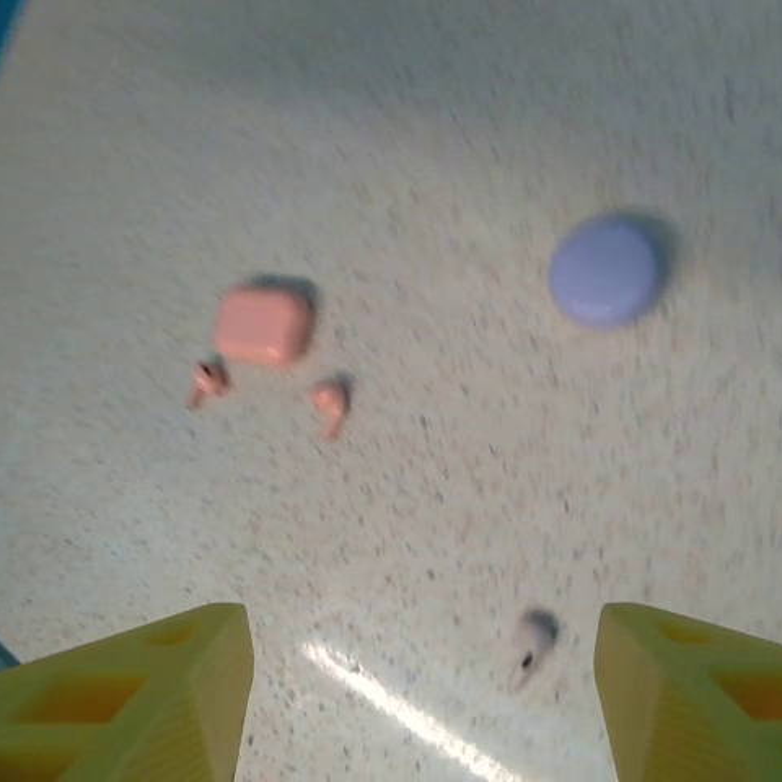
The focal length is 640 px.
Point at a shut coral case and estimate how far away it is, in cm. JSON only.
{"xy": [263, 321], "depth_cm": 35.3}
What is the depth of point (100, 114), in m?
0.48
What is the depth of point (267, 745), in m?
0.33
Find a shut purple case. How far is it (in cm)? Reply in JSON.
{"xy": [606, 271], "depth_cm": 27.5}
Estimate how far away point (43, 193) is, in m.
0.50
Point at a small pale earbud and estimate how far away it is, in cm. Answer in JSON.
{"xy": [535, 641], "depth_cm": 27.9}
